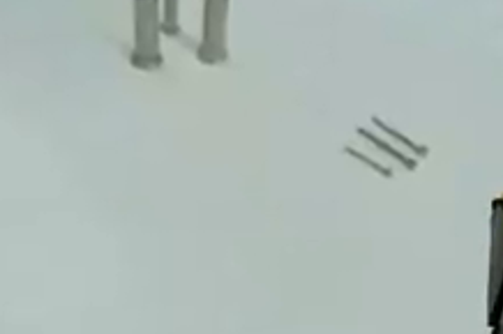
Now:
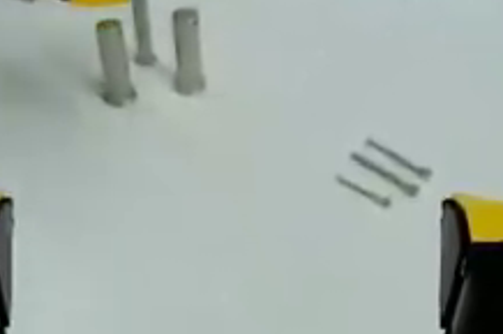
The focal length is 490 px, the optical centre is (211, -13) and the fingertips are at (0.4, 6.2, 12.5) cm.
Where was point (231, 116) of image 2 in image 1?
[249, 86]
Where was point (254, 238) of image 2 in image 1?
[272, 194]
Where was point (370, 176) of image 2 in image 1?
[374, 148]
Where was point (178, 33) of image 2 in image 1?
[208, 6]
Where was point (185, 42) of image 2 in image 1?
[213, 15]
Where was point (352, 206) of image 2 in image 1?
[358, 176]
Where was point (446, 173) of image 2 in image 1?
[440, 152]
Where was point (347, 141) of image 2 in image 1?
[354, 117]
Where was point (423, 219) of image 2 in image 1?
[420, 191]
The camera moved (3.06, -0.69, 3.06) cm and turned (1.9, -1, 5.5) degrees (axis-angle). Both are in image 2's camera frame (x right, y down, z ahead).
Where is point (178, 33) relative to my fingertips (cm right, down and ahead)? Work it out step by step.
Same point in image 1: (208, 6)
Lens distortion: small
Corrected for the turn = (208, 6) rotated by (-1.9, 1, -5.5) degrees = (219, 22)
Disparity in x = 219 - 178 = 41 px
Pixels from centre = 219 - 211 = 8 px
Depth = (focal length × move right - pixels from centre × move ahead) / disparity = (490 × 3.06 - 8 × 3.06) / 41 = (1499.4 - 24.48) / 41 = 1474.92 / 41 = 36.0 cm
Right of the camera = (x - centre x) × depth / focal length = (178 - 211) × 36.0 / 490 = -2.4 cm
Down from the camera = (y - centre y) × depth / focal length = (33 - (-13)) × 36.0 / 490 = 3.4 cm
Offset = (right, down, depth) - fingertips = (-2.4, 3.4, 36.0) - (0.4, 6.2, 12.5) = (-2.8, -2.8, 23.5) cm
Between the fingers? no
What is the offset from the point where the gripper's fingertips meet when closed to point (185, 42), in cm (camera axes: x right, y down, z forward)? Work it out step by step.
Same point in image 1: (213, 15)
Lens distortion: small
Corrected for the turn = (213, 15) rotated by (-1.9, 1, -5.5) degrees = (225, 31)
Disparity in x = 225 - 185 = 40 px
Pixels from centre = 225 - 211 = 14 px
Depth = (focal length × move right - pixels from centre × move ahead) / disparity = (490 × 3.06 - 14 × 3.06) / 40 = (1499.4 - 42.84) / 40 = 1456.56 / 40 = 36.4 cm
Right of the camera = (x - centre x) × depth / focal length = (185 - 211) × 36.4 / 490 = -1.9 cm
Down from the camera = (y - centre y) × depth / focal length = (42 - (-13)) × 36.4 / 490 = 4.1 cm
Offset = (right, down, depth) - fingertips = (-1.9, 4.1, 36.4) - (0.4, 6.2, 12.5) = (-2.3, -2.1, 23.9) cm
Between the fingers? no
